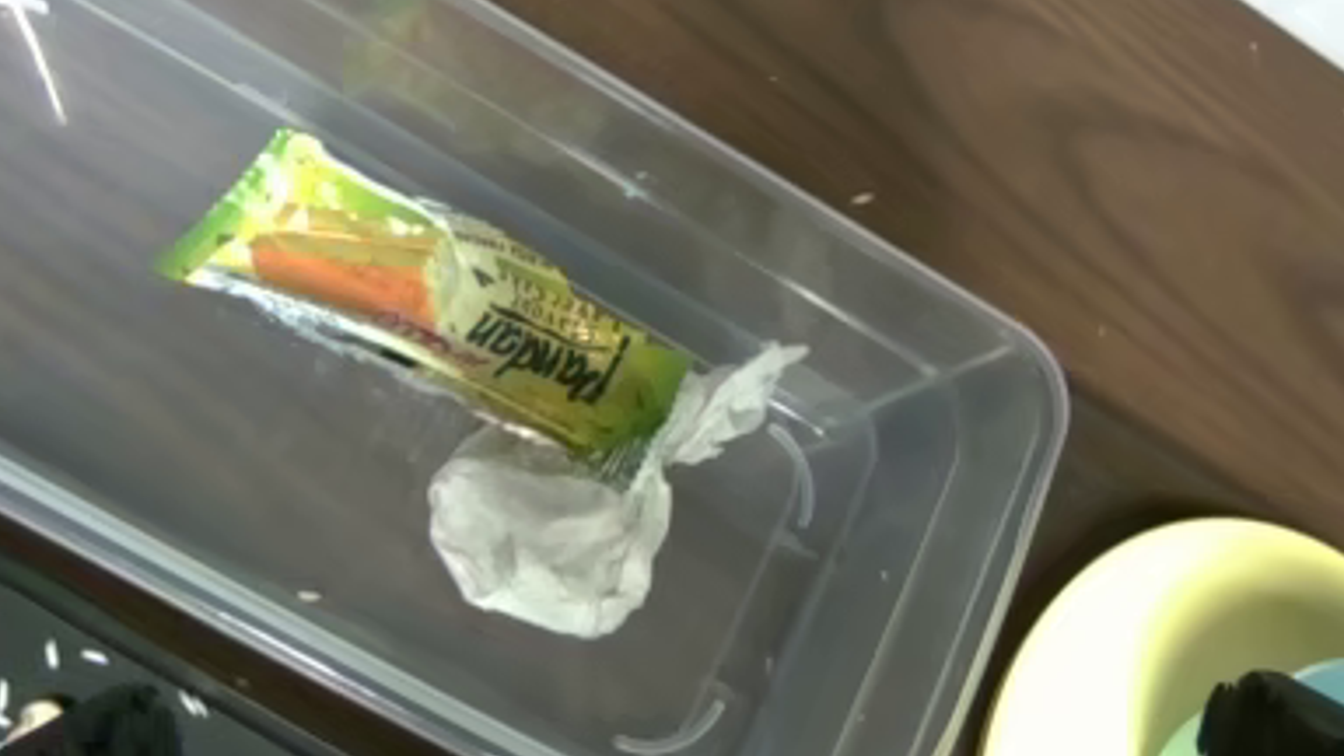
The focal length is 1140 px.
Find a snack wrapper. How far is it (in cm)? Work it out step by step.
Pixel: (404, 281)
Opposite edges: (221, 197), (671, 407)
Size in pixels = √((671 - 221)² + (407 - 197)²) = 497 px
Physical size ≈ 13.6 cm
Distance from the camera = focal length × physical size / size in pixels = 1140 × 13.6 / 497 = 31.2 cm
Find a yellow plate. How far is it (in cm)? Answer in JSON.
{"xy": [1212, 600], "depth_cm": 35.4}
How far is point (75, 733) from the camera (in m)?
0.082
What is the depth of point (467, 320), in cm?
29.3
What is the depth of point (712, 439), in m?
0.309
